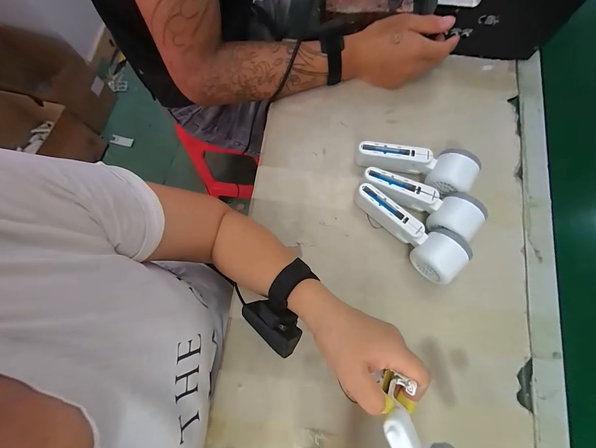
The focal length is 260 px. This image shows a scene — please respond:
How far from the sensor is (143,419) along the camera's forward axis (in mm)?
208

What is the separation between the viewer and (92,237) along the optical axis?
0.20 metres

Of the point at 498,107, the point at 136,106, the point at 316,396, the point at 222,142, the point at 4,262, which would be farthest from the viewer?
the point at 136,106

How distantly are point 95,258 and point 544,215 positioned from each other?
1.815ft

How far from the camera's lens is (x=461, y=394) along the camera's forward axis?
13.11 inches

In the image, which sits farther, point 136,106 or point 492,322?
point 136,106

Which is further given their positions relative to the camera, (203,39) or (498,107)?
(498,107)

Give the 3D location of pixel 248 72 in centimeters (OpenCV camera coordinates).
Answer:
(-7.3, -22.3, 38.3)

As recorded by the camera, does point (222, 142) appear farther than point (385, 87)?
Yes

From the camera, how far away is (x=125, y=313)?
0.20m

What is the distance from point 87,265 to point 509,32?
602 mm

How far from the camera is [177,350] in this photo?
24.2 centimetres

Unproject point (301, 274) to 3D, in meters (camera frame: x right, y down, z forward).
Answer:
(0.003, 0.055, 0.284)

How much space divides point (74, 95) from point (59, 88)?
0.05m

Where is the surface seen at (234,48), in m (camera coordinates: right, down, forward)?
(-0.091, -0.251, 0.374)

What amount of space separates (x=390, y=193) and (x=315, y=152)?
0.14m

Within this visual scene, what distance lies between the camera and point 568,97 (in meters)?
1.06

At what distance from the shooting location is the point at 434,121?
436 mm

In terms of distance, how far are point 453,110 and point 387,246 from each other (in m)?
0.26

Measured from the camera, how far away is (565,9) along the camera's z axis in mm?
349

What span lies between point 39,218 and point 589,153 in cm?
169.9

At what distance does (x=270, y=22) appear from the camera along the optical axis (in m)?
0.58

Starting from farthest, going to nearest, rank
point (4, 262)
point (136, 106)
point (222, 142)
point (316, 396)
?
point (136, 106) > point (222, 142) > point (316, 396) > point (4, 262)
